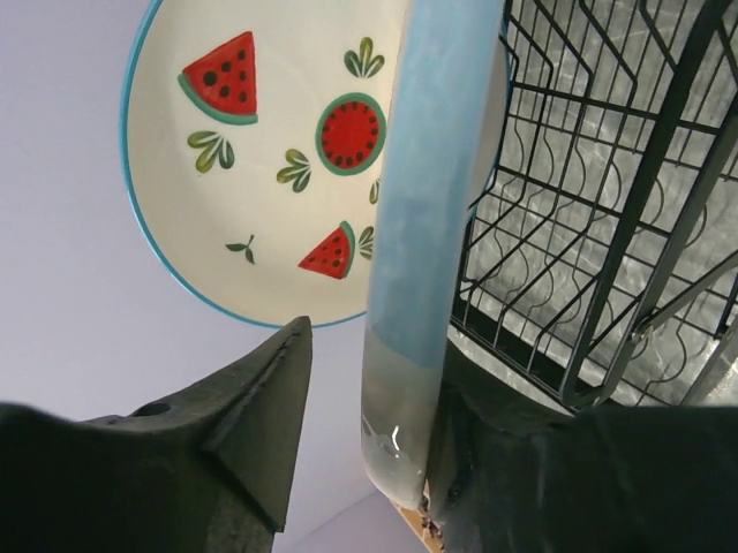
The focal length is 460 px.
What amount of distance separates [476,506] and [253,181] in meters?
0.180

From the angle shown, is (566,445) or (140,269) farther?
(140,269)

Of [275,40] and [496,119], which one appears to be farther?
[496,119]

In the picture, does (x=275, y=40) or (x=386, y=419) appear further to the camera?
(x=275, y=40)

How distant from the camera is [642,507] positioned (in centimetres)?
3.0

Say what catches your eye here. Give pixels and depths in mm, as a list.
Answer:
- watermelon plate [290,151]: 214 mm
- cream-and-blue plate [271,127]: 203 mm

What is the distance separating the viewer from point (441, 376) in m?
0.093

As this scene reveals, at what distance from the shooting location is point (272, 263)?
237 millimetres

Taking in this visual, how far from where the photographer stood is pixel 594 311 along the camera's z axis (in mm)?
173

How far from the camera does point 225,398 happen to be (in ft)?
0.271

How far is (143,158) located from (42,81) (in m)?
0.240

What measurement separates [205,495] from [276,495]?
0.045 m

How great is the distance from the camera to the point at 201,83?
175 mm

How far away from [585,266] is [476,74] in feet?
1.408

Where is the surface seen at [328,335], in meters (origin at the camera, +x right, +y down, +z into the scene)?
(-0.072, 0.089, 0.655)

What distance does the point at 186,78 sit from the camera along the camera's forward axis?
0.170 meters

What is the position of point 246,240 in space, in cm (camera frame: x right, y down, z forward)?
(-6.5, -1.7, 22.2)

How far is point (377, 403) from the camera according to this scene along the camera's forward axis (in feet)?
0.319
